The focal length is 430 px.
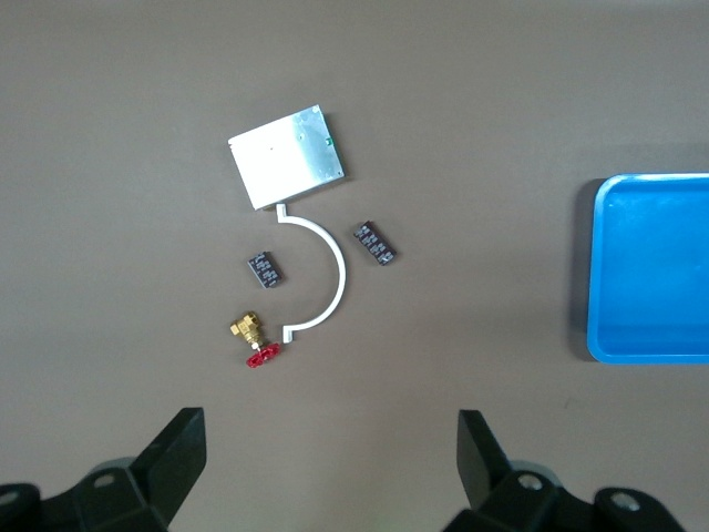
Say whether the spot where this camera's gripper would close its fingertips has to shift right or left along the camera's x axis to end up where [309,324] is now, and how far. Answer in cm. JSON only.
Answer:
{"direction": "left", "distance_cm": 5.8}

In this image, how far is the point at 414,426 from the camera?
0.653 m

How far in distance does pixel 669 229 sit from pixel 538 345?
244mm

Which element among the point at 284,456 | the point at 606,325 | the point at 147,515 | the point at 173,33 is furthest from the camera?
the point at 284,456

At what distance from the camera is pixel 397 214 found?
0.611 meters

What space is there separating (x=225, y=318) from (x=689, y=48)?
74.4cm

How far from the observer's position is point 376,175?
1.983 ft

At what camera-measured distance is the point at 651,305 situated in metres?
0.619

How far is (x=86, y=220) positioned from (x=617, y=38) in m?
0.784

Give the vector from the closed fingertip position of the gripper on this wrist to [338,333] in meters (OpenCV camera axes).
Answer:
(-0.019, 0.030, 0.472)

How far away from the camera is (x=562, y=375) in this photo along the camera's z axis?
2.093ft

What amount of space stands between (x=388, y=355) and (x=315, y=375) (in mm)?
114

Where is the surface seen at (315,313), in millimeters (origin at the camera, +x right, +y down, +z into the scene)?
(-63, 62, 633)

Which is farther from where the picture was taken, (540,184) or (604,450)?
(604,450)

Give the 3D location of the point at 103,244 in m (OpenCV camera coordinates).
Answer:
(-0.373, -0.039, 0.626)

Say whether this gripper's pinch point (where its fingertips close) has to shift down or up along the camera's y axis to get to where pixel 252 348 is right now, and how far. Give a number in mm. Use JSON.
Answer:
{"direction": "down", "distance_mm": 54}

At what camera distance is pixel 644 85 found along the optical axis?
581mm

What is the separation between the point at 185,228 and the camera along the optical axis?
62.0 cm

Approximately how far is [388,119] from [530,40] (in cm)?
21.7

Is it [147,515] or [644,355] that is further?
[644,355]

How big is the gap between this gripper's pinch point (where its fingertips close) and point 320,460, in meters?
0.553

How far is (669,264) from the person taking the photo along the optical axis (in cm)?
61.0

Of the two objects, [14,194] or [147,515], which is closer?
[147,515]

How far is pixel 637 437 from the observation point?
25.51 inches

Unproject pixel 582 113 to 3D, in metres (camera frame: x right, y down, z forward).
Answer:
(0.309, -0.217, 0.587)

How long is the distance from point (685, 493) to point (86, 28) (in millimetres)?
1110

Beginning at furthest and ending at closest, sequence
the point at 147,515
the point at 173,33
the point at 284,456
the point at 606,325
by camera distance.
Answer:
the point at 284,456 > the point at 606,325 > the point at 173,33 > the point at 147,515
